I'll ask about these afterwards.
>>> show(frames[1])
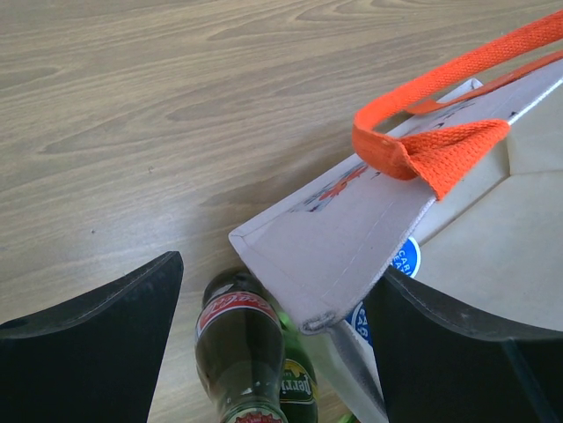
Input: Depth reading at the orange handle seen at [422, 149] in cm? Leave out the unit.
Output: 12.3
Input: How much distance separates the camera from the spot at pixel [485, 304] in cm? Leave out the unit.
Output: 29.6
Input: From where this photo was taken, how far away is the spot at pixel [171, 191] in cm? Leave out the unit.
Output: 34.6
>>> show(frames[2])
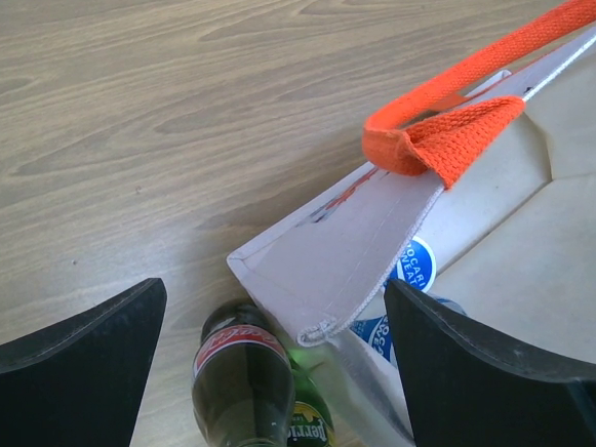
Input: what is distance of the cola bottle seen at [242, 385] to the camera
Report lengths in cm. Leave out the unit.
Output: 18.2
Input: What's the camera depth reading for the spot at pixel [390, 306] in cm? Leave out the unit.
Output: 14.3
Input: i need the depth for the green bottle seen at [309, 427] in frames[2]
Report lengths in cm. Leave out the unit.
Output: 24.3
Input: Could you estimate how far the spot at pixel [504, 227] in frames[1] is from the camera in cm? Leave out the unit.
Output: 35.0
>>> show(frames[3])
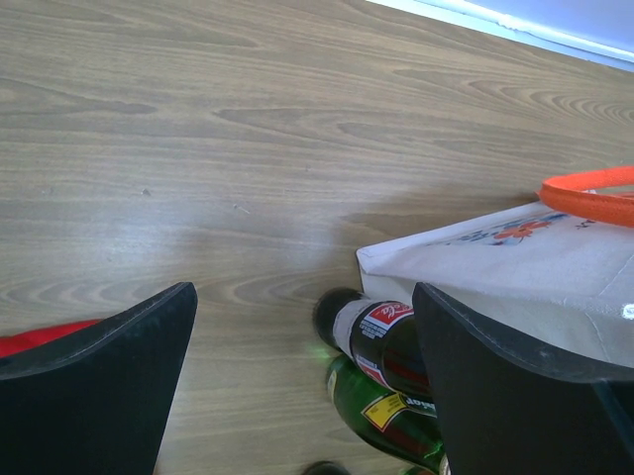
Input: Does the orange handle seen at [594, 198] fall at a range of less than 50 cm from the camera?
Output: Yes
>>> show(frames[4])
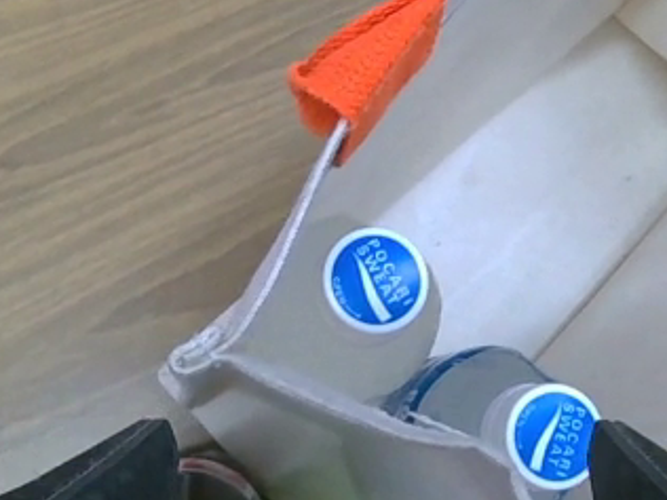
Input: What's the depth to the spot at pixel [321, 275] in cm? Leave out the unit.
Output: 22.2
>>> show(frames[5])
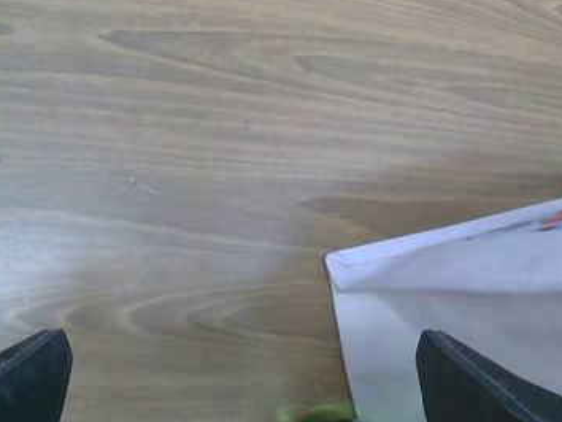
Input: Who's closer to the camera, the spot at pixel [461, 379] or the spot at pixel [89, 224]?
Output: spot at pixel [461, 379]
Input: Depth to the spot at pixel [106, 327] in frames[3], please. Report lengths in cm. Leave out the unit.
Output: 9.7
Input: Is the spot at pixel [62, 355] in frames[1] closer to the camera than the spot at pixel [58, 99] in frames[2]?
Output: Yes
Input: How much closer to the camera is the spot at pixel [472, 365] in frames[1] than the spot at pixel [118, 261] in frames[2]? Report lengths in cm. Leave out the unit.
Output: 28.2
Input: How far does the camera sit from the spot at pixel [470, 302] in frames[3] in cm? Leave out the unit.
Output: 26.5
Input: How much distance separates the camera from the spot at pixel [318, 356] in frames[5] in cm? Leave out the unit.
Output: 39.6
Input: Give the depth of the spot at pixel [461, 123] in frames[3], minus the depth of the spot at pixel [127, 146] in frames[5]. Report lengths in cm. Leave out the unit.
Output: 7.0
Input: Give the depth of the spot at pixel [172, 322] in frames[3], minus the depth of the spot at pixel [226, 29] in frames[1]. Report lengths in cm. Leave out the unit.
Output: -23.1
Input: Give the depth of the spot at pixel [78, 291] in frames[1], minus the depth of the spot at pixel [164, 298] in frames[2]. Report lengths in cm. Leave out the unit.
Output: 18.0
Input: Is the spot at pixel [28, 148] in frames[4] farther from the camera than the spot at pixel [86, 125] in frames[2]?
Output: Yes
